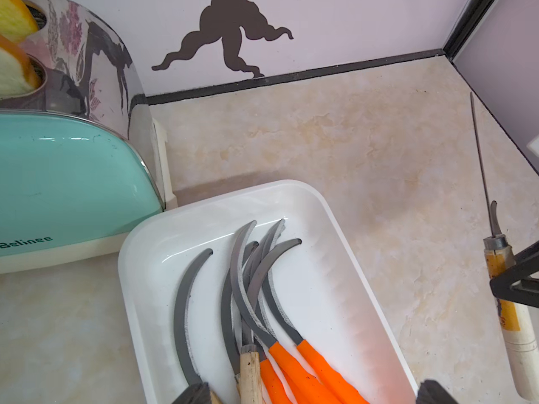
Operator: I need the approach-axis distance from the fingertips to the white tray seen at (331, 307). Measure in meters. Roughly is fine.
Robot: Looking down the gripper's axis, the fingertips are behind the white tray seen at (331, 307) by 0.25 meters.
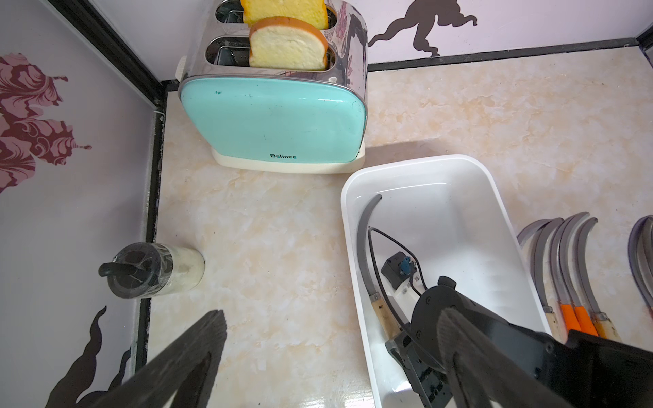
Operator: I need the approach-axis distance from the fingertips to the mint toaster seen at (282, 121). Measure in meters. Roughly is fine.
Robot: Looking down the gripper's axis, the fingertips are behind the mint toaster seen at (282, 121) by 0.23 meters.
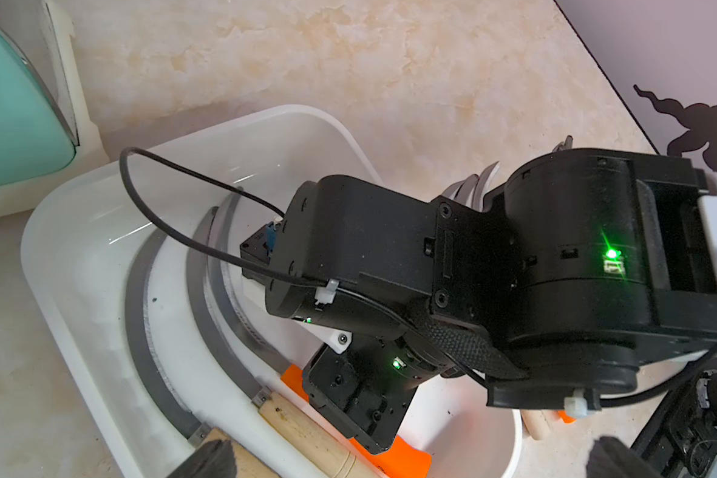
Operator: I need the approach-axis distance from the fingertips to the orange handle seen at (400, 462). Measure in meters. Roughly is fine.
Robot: Looking down the gripper's axis, the fingertips are behind the orange handle seen at (400, 462) by 0.16 meters.
